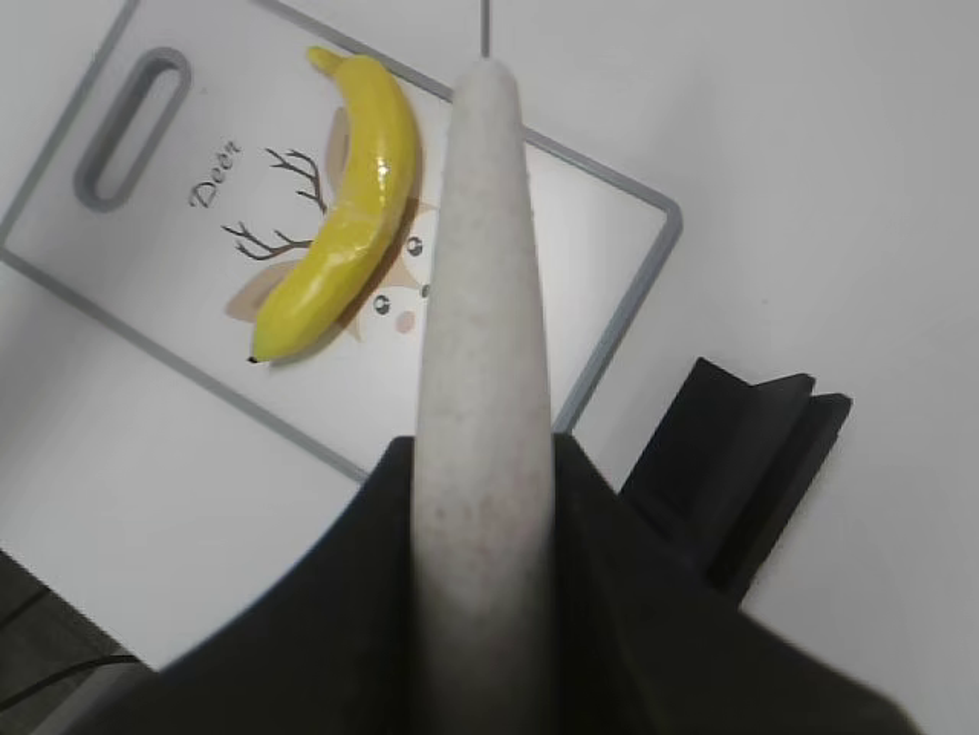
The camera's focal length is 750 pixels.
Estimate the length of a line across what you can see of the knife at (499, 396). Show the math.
True size ≈ 1.8 cm
Edge pixels: (419, 396), (548, 396)
Size in the image = 548 - 419 = 129 px
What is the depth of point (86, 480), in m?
0.46
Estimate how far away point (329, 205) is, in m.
0.43
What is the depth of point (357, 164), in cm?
40.0
